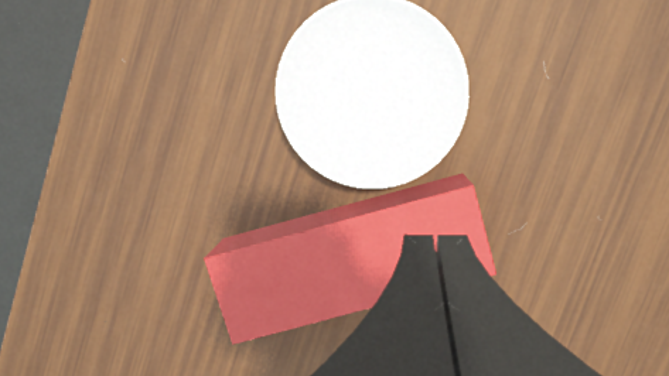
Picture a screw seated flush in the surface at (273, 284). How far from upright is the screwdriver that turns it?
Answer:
0 deg
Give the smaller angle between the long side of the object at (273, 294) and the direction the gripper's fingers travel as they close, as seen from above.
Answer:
16 deg
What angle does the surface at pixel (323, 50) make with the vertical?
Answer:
36 deg
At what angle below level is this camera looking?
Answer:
77 deg
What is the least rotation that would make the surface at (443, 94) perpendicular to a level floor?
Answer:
32 deg
